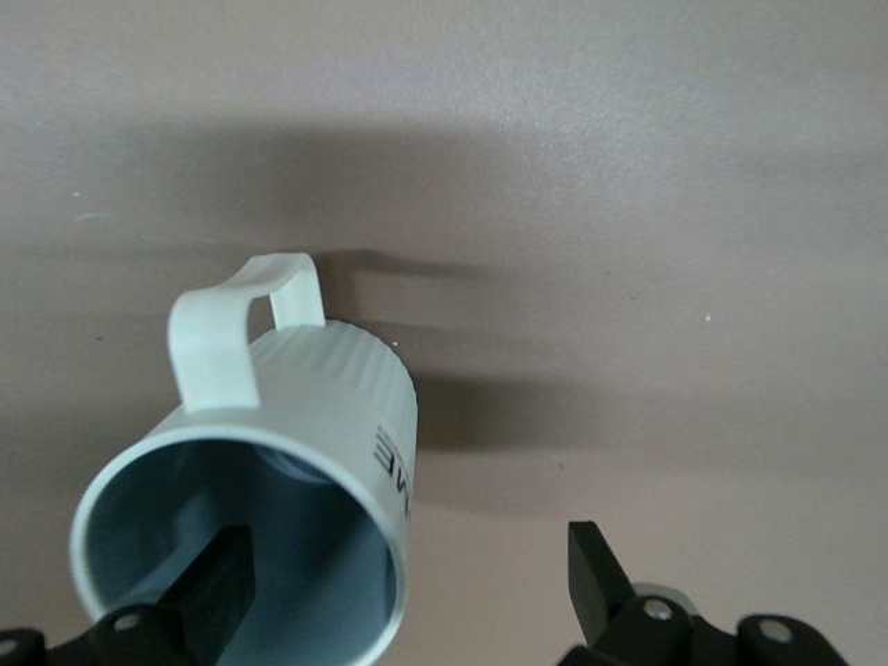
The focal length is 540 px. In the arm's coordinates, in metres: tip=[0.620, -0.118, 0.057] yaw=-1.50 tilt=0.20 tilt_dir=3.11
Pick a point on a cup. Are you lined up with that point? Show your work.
Cup: at (335, 403)
Spot straight below the gripper: (412, 530)
Offset right in the picture ~ -0.020 m
Offset up in the picture ~ 0.045 m
Picture right, in the arm's axes = (cos(yaw), sin(yaw)) = (cos(-1.50), sin(-1.50)) = (0.071, -0.997)
Picture up, in the arm's axes = (-sin(yaw), cos(yaw)) = (0.997, 0.071)
Move = offset right * picture right + offset up * picture up = -0.020 * (0.071, -0.997) + 0.045 * (0.997, 0.071) = (0.043, 0.023) m
Goal = tip + move = (0.620, -0.118) + (0.043, 0.023) = (0.663, -0.095) m
Length of the move = sqrt(0.043**2 + 0.023**2) = 0.049 m
Lined up (within 0.02 m)? 0.049 >= 0.02, so no
